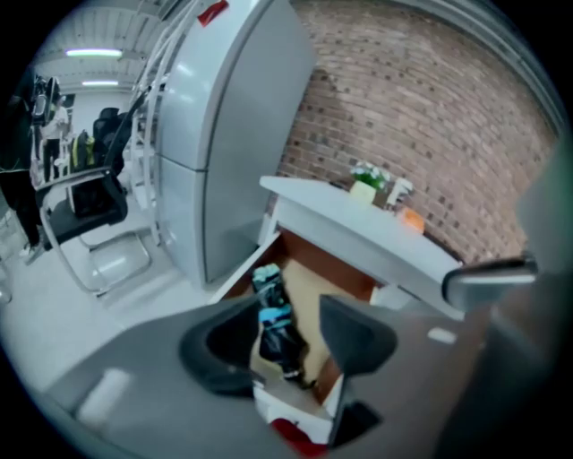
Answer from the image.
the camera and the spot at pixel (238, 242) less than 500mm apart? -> No.
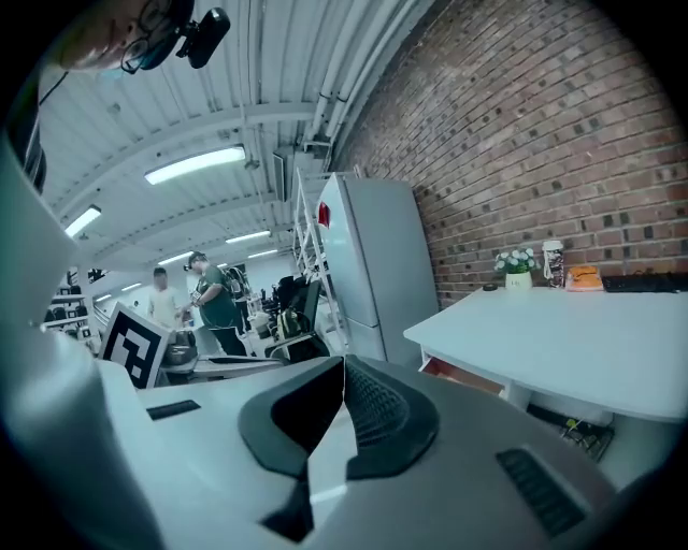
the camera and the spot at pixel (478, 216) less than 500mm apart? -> No.
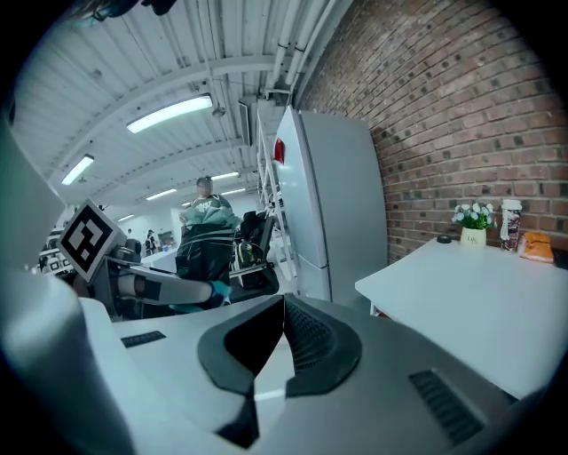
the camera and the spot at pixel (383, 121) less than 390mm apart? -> No.
